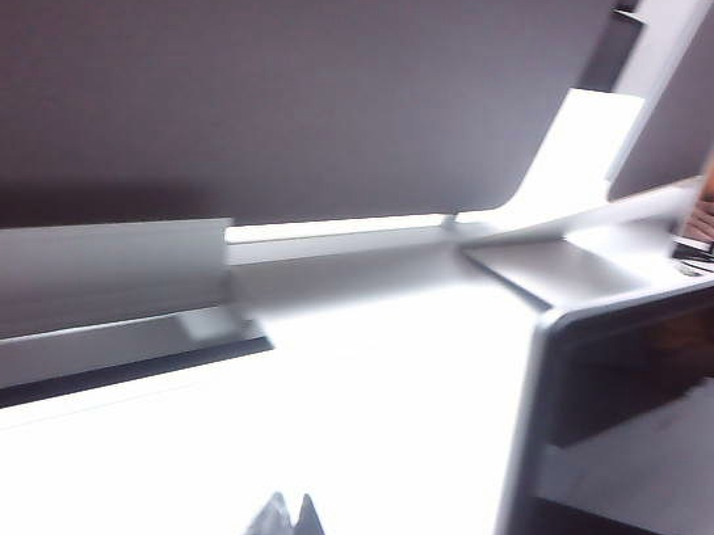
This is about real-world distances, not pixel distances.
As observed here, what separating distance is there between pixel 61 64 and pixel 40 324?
16.5 centimetres

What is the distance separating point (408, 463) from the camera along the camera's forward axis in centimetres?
37.3

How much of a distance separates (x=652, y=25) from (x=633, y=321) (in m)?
2.074

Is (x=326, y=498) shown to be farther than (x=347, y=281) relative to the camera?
No

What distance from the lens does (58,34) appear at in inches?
14.08

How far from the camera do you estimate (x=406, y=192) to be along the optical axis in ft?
2.010

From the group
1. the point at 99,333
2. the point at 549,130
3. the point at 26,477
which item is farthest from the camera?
the point at 549,130

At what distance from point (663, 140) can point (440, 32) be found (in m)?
0.433

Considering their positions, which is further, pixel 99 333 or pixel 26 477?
pixel 99 333

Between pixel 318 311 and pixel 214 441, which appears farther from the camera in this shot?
pixel 318 311

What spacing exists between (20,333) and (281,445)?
180 millimetres

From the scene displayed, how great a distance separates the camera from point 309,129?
50.3cm

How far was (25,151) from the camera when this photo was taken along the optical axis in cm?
37.9

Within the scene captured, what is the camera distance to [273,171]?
504 millimetres

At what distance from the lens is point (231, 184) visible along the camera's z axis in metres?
0.487

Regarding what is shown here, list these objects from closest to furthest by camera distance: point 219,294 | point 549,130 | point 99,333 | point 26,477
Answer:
point 26,477, point 99,333, point 219,294, point 549,130

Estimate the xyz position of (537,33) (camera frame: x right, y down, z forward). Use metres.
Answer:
(0.177, -0.230, 0.596)

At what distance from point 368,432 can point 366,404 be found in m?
0.026

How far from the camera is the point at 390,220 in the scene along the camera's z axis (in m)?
0.660

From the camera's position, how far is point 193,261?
1.507 feet

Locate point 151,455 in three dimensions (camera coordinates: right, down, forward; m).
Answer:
(-0.113, 0.103, 0.325)

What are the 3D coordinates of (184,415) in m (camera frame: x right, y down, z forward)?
(-0.104, 0.089, 0.356)

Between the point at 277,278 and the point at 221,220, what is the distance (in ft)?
0.264
